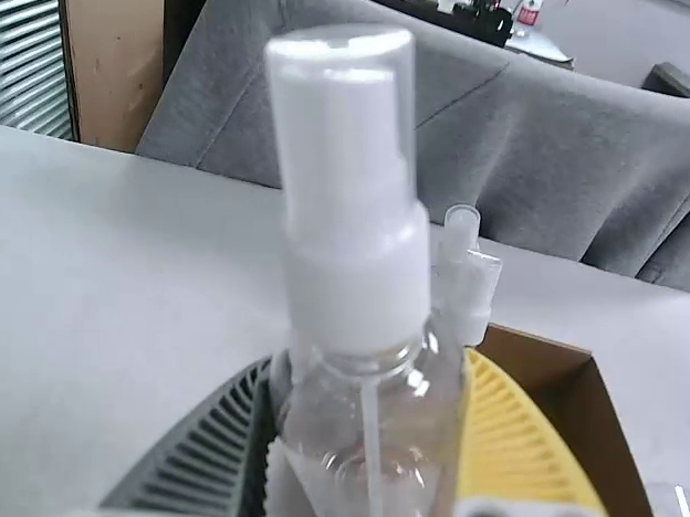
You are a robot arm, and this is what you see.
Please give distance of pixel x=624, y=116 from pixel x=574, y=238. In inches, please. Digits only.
5.1
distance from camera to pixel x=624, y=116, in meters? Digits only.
0.401
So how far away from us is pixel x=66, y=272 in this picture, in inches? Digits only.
13.5
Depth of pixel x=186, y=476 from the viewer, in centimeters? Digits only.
8.1
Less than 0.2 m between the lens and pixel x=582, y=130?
No
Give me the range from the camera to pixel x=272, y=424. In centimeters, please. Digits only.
10.3
